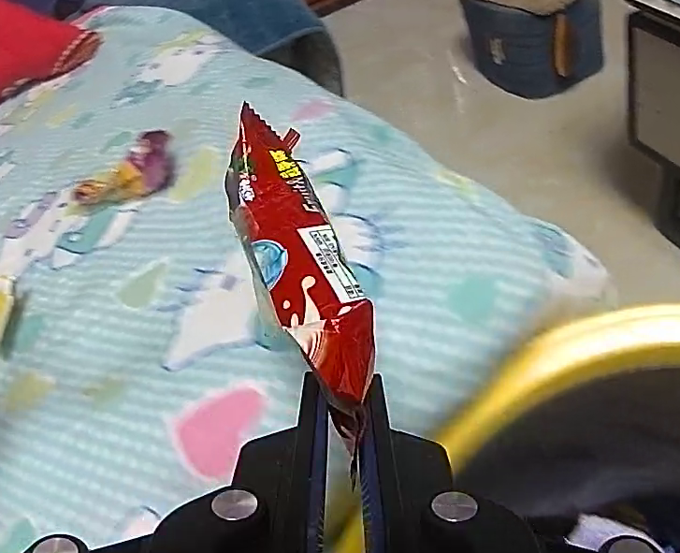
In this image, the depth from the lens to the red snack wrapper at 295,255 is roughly 14 centimeters.
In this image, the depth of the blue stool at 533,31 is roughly 107 centimeters.
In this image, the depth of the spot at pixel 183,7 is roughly 88 centimeters.
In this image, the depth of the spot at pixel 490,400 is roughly 24 centimeters.
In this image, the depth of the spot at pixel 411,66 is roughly 145 centimeters.
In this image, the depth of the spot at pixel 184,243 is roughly 28 centimeters.
